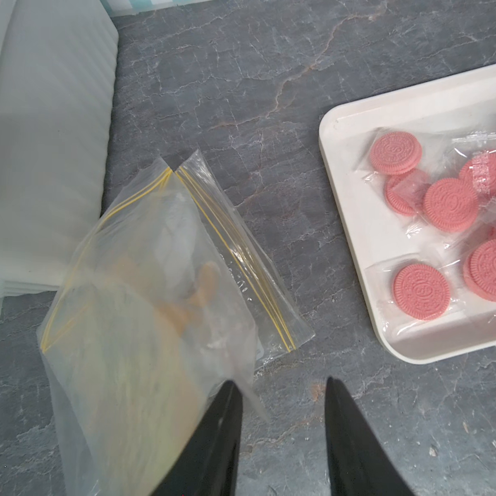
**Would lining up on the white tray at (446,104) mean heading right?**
Yes

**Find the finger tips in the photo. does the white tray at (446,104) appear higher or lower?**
The white tray at (446,104) is higher in the photo.

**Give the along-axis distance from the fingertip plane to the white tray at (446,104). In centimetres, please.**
Counting only the direction the gripper points, the white tray at (446,104) is ahead of the jaw tips by 24.3 centimetres.

